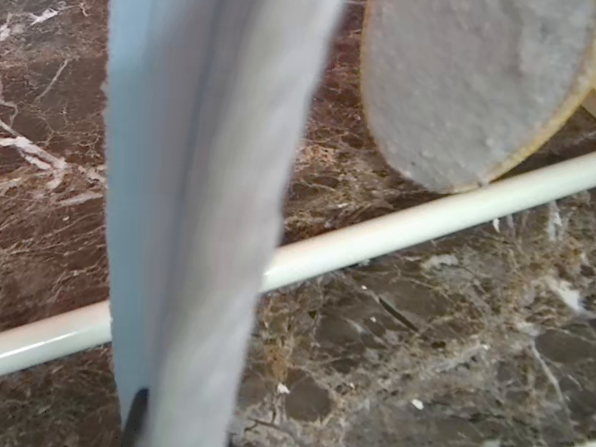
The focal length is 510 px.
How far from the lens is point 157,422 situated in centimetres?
6.8

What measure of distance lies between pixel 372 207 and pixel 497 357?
2.73 inches

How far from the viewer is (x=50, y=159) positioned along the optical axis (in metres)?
0.233

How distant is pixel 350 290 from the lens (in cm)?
22.4

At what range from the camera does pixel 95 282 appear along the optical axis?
205mm

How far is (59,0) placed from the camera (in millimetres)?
299

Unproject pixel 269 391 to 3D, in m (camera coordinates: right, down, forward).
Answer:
(-0.013, 0.055, 0.197)

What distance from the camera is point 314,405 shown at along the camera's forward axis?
19.8 cm

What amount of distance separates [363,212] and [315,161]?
0.108 feet

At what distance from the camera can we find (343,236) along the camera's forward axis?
0.684 feet

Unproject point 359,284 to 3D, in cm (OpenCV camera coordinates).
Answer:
(2.2, 2.2, 22.7)

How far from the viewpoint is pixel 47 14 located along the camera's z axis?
29.1 cm

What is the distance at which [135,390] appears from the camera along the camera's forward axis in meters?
0.085

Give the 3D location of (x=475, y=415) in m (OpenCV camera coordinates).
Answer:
(0.056, 0.059, 0.207)
